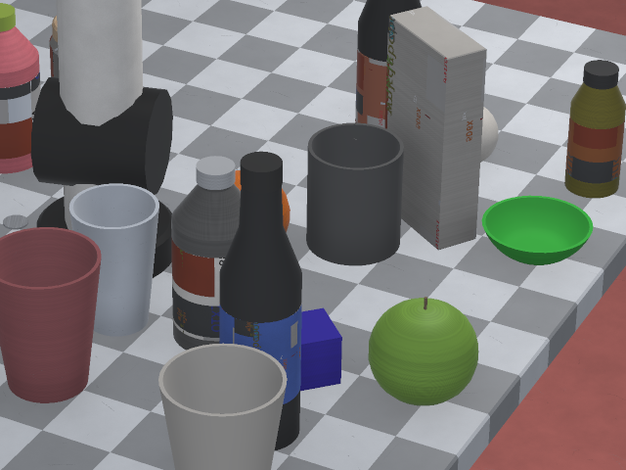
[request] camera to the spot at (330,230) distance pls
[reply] around 208 cm
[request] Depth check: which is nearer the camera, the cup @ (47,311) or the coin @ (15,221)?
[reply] the cup
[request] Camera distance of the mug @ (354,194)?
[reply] around 205 cm
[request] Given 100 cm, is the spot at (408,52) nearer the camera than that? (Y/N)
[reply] N
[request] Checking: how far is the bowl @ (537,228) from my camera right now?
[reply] around 213 cm
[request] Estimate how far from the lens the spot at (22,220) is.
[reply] around 214 cm
